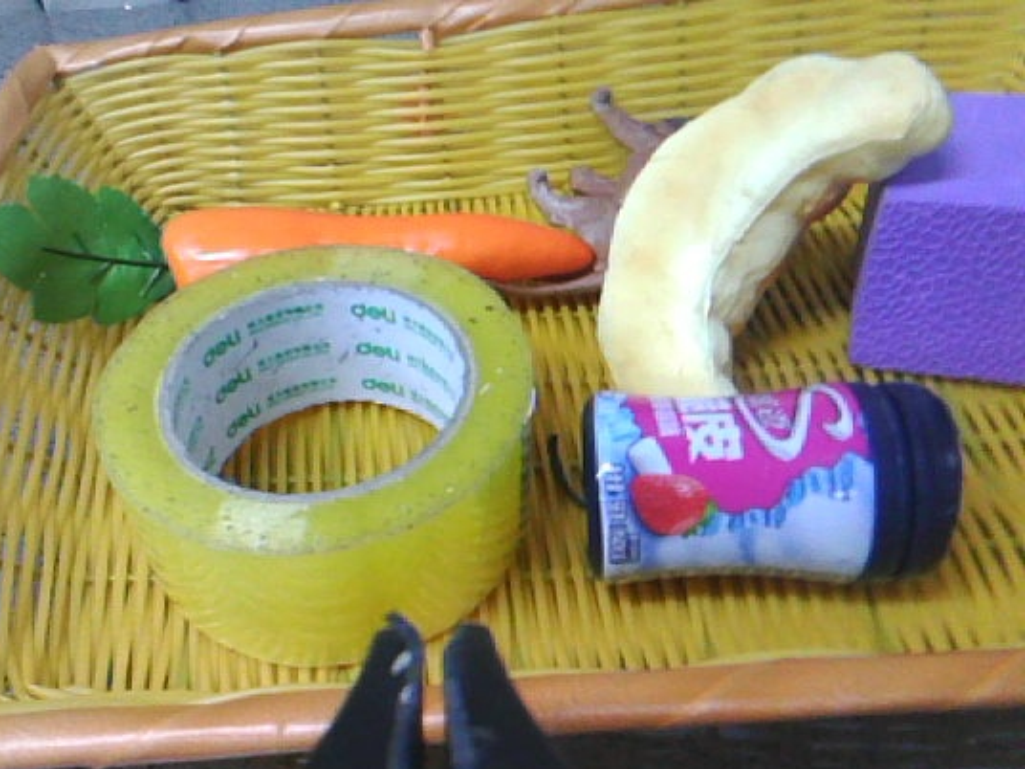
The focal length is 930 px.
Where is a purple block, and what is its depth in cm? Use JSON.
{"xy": [937, 310], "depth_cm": 27.1}
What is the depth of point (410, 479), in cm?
21.4
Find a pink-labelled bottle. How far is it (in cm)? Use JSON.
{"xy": [827, 479], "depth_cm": 21.1}
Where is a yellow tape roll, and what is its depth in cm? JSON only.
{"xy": [291, 578], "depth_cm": 20.7}
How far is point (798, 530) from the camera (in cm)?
21.5
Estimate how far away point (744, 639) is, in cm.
23.5
